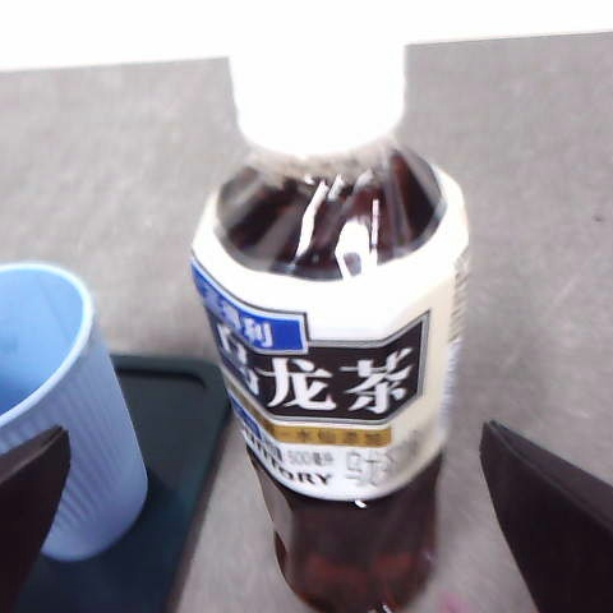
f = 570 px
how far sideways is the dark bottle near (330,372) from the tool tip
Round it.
Right by 1 centimetre

